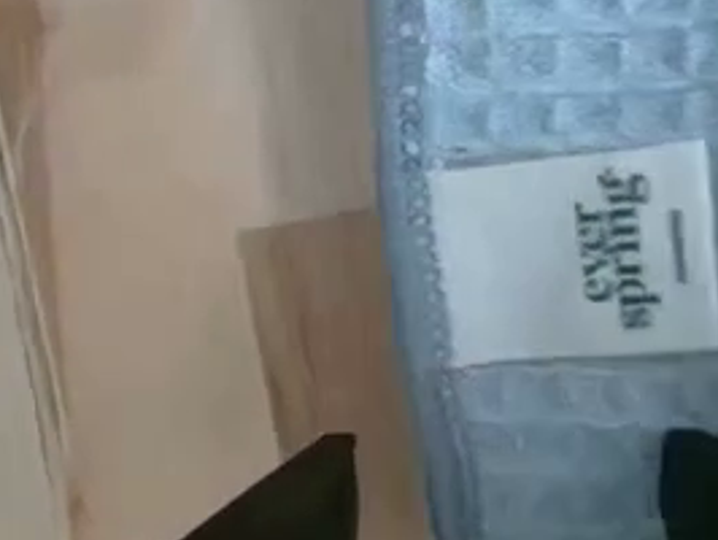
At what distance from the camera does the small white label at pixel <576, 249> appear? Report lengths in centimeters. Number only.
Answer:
11.0
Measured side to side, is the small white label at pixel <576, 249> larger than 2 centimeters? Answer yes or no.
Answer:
Yes
